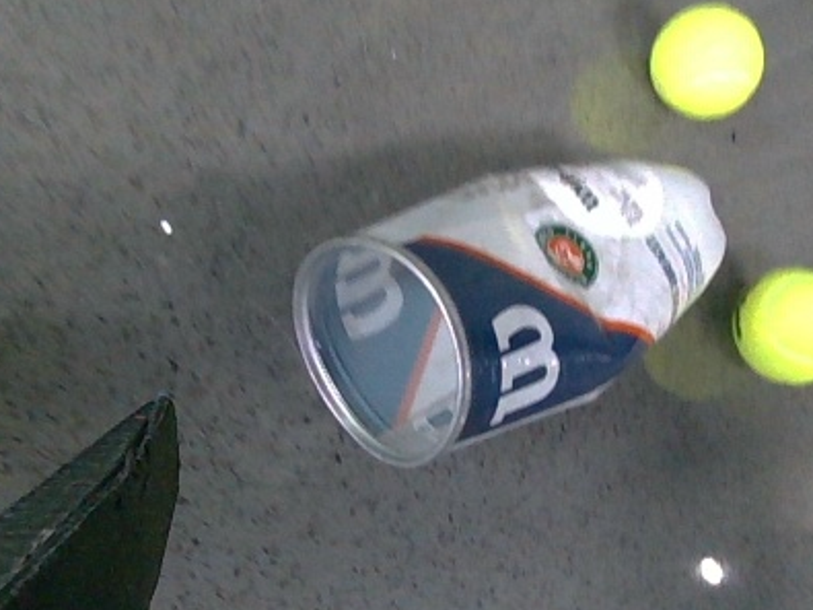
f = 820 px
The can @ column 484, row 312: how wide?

85mm

